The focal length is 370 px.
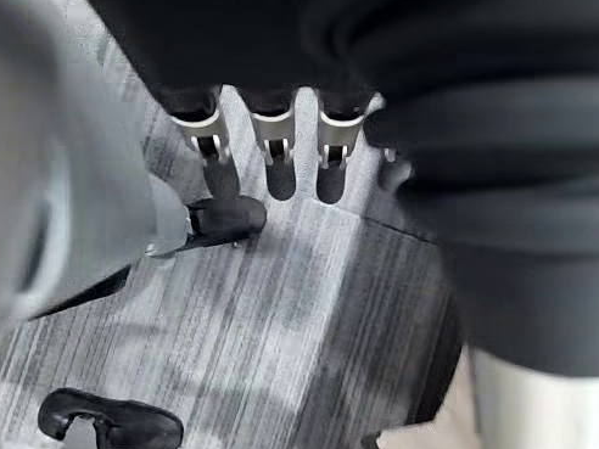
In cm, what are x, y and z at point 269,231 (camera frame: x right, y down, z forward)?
(-4.7, 1.2, 58.2)

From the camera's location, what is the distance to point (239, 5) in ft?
0.211

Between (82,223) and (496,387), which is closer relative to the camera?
(496,387)

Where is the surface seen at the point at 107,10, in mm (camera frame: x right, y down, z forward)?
(-36, -41, 72)

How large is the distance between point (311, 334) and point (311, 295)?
0.063 metres

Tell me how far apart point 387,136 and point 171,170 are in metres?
0.563

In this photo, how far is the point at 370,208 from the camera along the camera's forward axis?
0.596 meters

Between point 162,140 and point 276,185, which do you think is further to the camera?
point 162,140

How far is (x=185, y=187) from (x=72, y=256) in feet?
1.553

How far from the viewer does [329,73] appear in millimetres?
78

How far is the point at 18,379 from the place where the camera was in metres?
0.542

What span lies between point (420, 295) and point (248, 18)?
59.9cm

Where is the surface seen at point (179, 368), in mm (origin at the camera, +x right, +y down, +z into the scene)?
(-183, 220, 566)

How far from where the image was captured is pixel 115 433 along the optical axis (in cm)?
53.4

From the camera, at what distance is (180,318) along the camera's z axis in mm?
566

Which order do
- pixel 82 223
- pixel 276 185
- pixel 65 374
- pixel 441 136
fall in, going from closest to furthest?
pixel 441 136 < pixel 82 223 < pixel 276 185 < pixel 65 374

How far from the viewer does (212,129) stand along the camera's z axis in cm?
13.6

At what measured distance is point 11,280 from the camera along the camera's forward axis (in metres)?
0.102

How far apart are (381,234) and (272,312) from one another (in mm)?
217

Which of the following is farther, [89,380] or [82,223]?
[89,380]

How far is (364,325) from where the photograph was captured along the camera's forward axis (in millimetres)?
597

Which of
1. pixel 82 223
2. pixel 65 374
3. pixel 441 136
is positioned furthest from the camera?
pixel 65 374

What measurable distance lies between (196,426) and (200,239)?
30.1 cm
